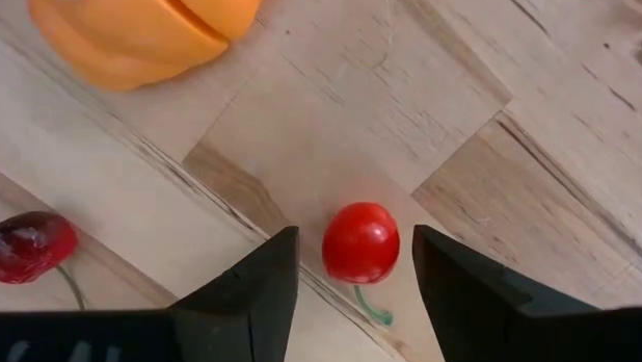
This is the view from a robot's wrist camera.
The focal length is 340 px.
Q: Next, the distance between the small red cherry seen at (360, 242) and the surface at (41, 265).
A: A straight line from the small red cherry seen at (360, 242) to the surface at (41, 265) would be 9.9 cm long.
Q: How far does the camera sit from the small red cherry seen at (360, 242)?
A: The distance from the camera to the small red cherry seen at (360, 242) is 9.7 cm.
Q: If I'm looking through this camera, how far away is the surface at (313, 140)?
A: Along the camera's viewing axis, the surface at (313, 140) is 10.7 cm out.
